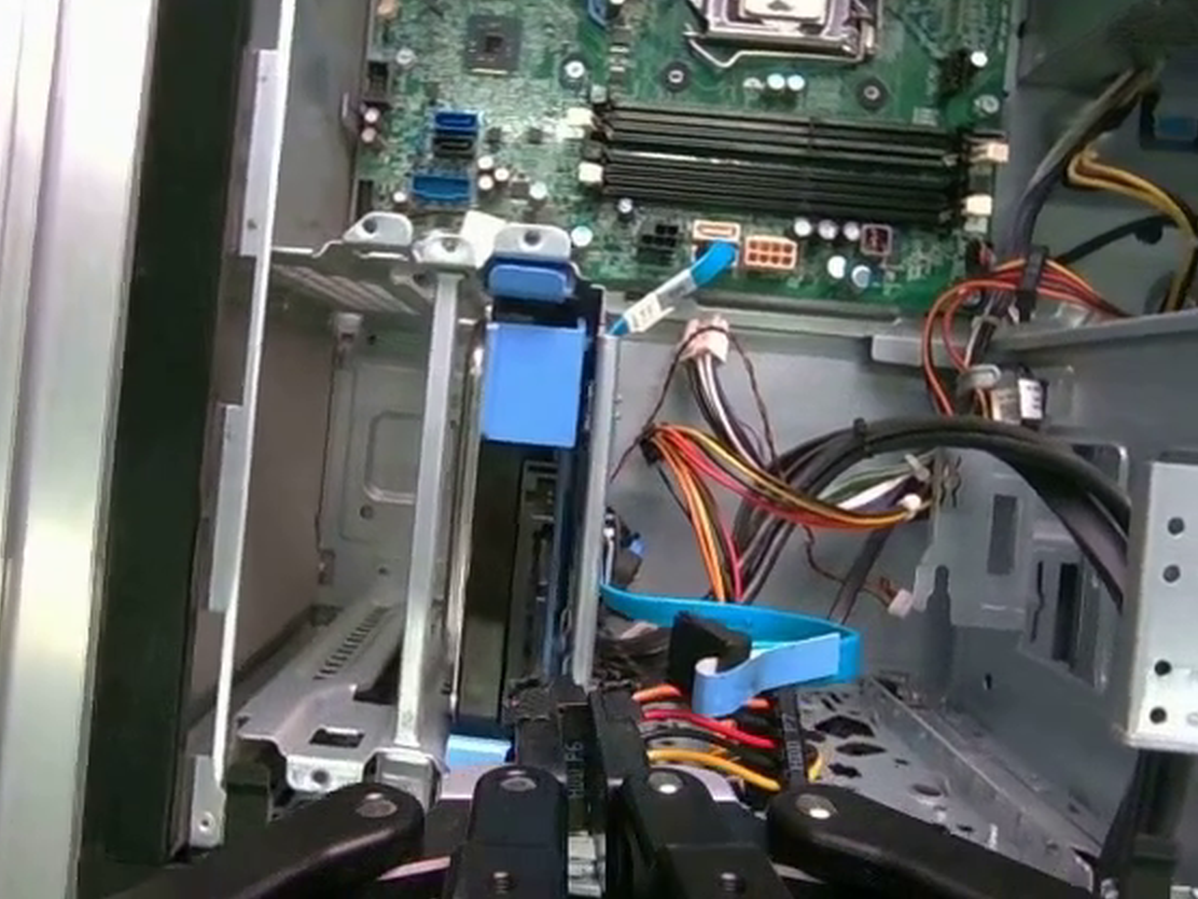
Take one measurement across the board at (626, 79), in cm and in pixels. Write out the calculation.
Real size ≈ 24.5 cm
Edges: (375, 79), (1003, 79)
Size in pixels = 1003 - 375 = 628 px
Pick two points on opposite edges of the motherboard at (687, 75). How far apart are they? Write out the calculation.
Real size ≈ 24.8 cm
Edges: (371, 57), (1003, 93)
Size in pixels = √((1003 - 371)² + (93 - 57)²) = 633 px
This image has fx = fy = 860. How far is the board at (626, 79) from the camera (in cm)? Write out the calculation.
Distance = focal length · real size / size in pixels = 860 · 24.5 / 628 = 33.6 cm
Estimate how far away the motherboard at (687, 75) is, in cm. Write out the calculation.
Distance = focal length · real size / size in pixels = 860 · 24.8 / 633 = 33.7 cm
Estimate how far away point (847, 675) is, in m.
0.163
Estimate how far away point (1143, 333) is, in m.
0.228
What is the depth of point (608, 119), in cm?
32.7
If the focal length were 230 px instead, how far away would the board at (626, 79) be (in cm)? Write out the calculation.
Distance = focal length · real size / size in pixels = 230 · 24.5 / 628 = 9.0 cm
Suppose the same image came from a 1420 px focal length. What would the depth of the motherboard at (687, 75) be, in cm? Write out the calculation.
Distance = focal length · real size / size in pixels = 1420 · 24.8 / 633 = 55.6 cm
